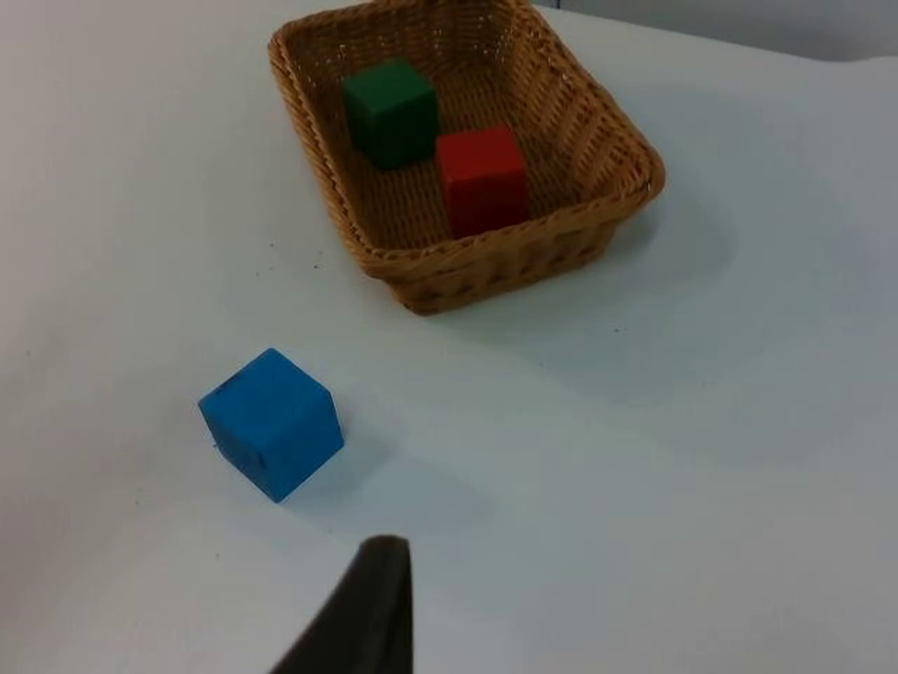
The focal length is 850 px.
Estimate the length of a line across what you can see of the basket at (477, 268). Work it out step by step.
True size: about 19.5 cm
Opposite edges: (321, 189), (595, 81)
Apparent size = sqrt((595 - 321)^2 + (189 - 81)^2) = 295 px
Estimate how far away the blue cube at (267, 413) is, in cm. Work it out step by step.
True size: about 6.7 cm
Opposite edges: (234, 374), (316, 471)
Apparent size = sqrt((316 - 234)^2 + (471 - 374)^2) = 127 px
Depth = focal length * true size / apparent size = 850 * 6.7 / 127 = 44.8 cm
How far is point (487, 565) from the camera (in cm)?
41.9
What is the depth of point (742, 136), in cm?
62.1
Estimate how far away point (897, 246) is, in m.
0.539
